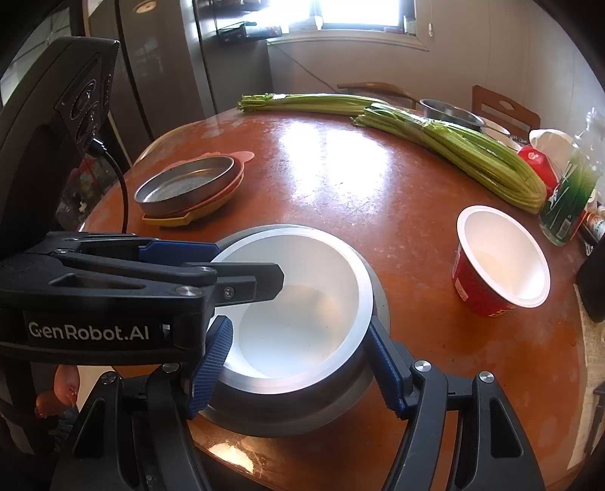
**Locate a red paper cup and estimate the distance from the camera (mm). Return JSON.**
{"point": [495, 264], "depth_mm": 178}

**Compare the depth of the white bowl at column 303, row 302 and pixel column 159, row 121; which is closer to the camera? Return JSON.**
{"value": "white bowl at column 303, row 302"}

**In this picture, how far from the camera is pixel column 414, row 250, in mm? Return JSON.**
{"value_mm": 210}

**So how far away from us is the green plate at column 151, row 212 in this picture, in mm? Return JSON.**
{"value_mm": null}

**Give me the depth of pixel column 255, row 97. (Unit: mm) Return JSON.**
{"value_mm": 541}

